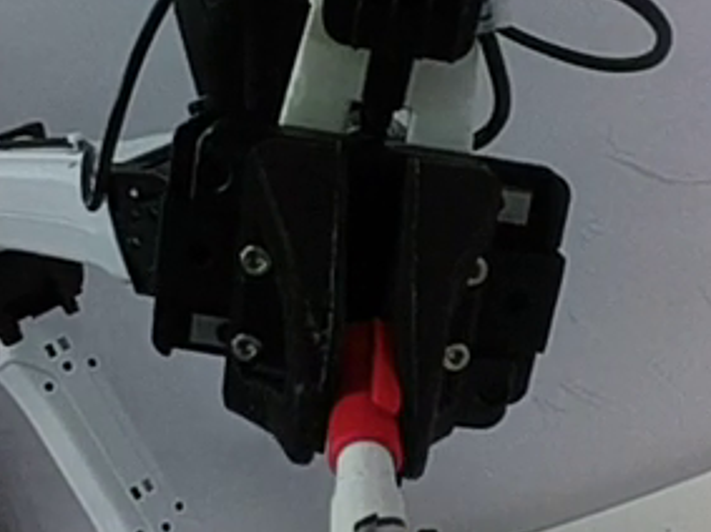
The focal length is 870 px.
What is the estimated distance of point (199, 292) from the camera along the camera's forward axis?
22.3 cm

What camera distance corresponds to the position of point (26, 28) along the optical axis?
636mm

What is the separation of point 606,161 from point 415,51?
20.37 inches

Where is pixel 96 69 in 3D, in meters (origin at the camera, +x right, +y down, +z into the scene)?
(-0.204, -0.151, 0.645)

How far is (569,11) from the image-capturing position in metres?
0.637

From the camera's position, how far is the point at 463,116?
215mm

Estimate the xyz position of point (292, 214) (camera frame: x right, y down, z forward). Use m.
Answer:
(-0.012, -0.010, 0.172)

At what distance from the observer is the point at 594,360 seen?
28.17 inches

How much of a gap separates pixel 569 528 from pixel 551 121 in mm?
351

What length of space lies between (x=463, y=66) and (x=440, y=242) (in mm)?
54

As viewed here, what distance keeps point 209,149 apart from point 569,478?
62.7 centimetres

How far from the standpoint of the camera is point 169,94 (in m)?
0.645

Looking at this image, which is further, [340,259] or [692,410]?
[692,410]

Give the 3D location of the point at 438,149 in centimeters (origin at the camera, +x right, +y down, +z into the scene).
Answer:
(2.1, -3.0, 21.8)

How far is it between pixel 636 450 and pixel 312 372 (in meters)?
0.668

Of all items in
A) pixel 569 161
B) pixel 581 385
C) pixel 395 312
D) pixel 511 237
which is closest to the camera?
pixel 395 312

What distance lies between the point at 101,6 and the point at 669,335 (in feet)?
1.778

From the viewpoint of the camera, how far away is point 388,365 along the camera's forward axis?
0.142m

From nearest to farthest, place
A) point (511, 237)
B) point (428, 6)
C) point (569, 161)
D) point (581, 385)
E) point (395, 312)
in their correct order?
point (395, 312)
point (428, 6)
point (511, 237)
point (569, 161)
point (581, 385)

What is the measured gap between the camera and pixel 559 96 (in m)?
0.656

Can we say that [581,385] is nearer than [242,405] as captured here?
No

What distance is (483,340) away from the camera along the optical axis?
0.721ft

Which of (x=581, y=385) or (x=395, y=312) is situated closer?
(x=395, y=312)
